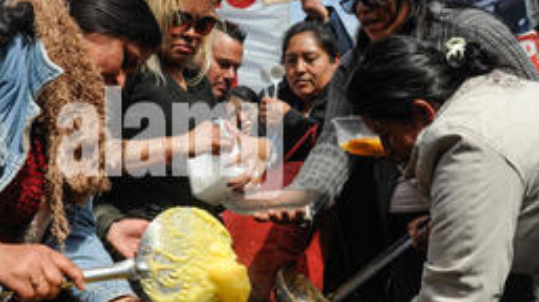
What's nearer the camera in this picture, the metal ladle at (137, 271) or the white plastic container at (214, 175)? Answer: the metal ladle
